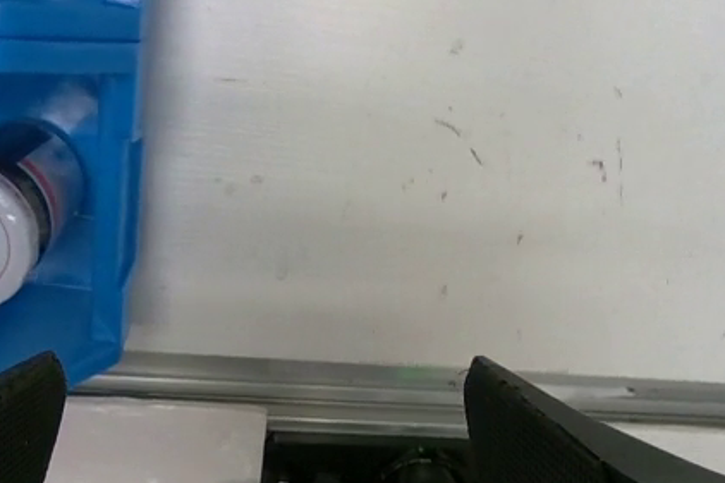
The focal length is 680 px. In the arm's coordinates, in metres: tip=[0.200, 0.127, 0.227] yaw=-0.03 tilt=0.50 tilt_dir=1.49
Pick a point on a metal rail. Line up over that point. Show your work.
Metal rail: pixel (428, 385)
Spot straight below the gripper: (270, 167)
Offset right in the picture ≈ 0.096 m
Offset up in the picture ≈ -0.135 m
Picture right, in the arm's axes = (cos(yaw), sin(yaw)) = (cos(-0.03), sin(-0.03)) = (1.000, -0.030)
Picture up, in the arm's axes = (-sin(yaw), cos(yaw)) = (0.030, 1.000)
Move = offset right × picture right + offset up × picture up = 0.096 × (1.000, -0.030) + (-0.135) × (0.030, 1.000) = (0.092, -0.138) m
Goal = tip + move = (0.200, 0.127) + (0.092, -0.138) = (0.292, -0.011) m
Length of the move = √(0.092² + (-0.138)²) = 0.166 m
Lined up before moving (within 0.02 m)? 0.166 ≥ 0.02, so no
